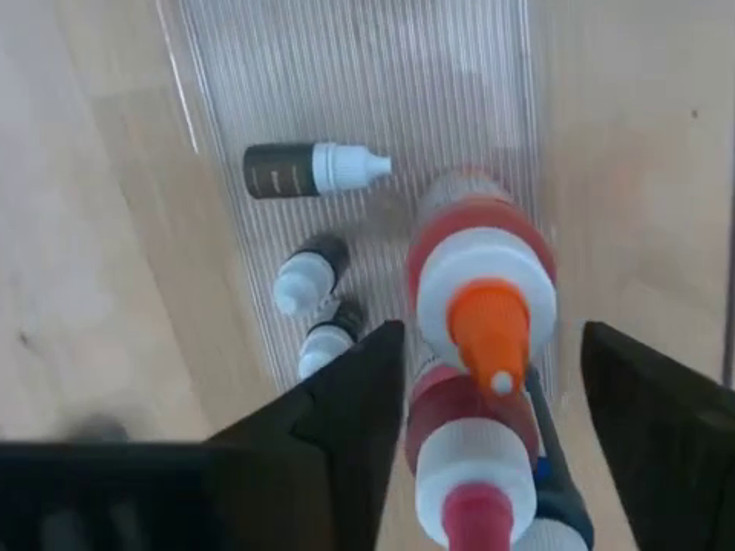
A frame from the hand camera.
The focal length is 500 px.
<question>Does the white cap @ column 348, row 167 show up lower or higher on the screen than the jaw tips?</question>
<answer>higher</answer>
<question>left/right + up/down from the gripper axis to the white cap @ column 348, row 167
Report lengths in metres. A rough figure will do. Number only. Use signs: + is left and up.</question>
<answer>[0.04, 0.03]</answer>
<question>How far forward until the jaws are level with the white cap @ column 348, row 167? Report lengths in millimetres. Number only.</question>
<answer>71</answer>
